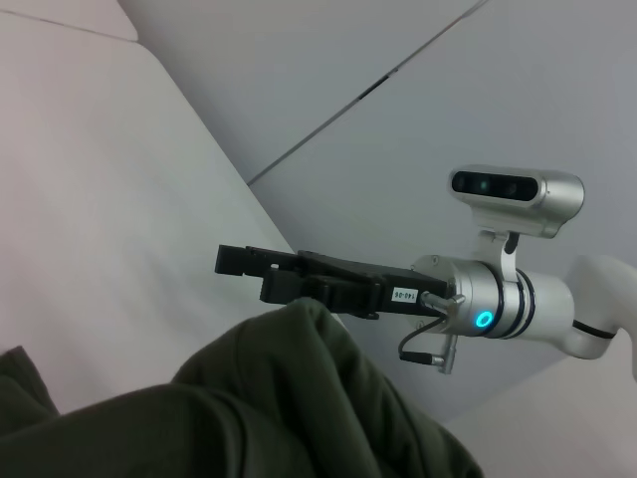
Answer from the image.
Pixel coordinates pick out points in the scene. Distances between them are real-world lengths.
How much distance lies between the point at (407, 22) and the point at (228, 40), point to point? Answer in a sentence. It's about 21.6 centimetres.
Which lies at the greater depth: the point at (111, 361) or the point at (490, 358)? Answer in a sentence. That would be the point at (490, 358).
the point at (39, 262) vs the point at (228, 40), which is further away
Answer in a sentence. The point at (228, 40) sits farther back.
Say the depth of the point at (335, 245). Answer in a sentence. Its depth is about 77.5 centimetres.
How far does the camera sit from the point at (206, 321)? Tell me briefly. About 48.7 centimetres from the camera.
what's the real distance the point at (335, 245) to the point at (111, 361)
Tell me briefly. Somewhere around 43.4 centimetres.
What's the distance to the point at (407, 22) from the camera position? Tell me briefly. 68.3 centimetres.
